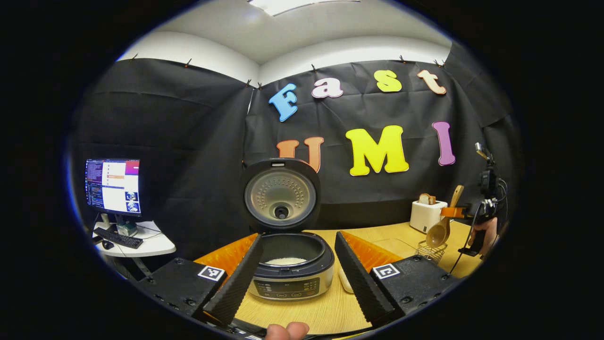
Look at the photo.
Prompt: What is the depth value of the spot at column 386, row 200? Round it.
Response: 27 in.

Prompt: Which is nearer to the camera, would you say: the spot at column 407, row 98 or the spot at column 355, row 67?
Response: The spot at column 407, row 98.

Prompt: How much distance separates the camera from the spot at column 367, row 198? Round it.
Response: 28 in.

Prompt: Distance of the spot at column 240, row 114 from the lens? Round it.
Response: 41 in.

